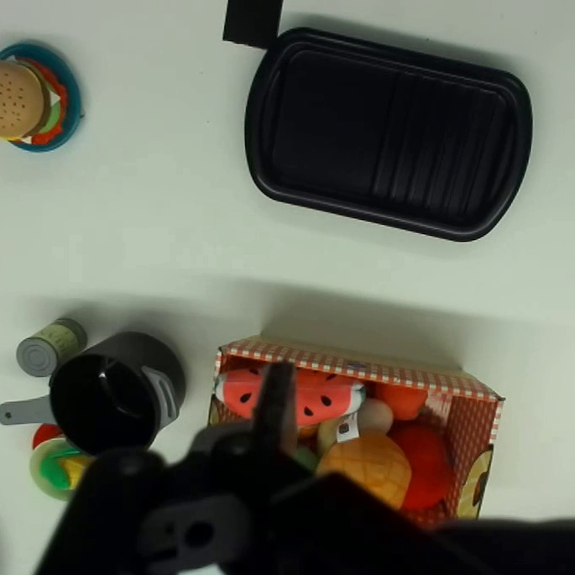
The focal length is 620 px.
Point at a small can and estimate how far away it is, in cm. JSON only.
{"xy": [44, 351], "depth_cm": 60.4}
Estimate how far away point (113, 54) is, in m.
0.577
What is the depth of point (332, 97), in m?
0.570
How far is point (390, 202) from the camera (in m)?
0.592
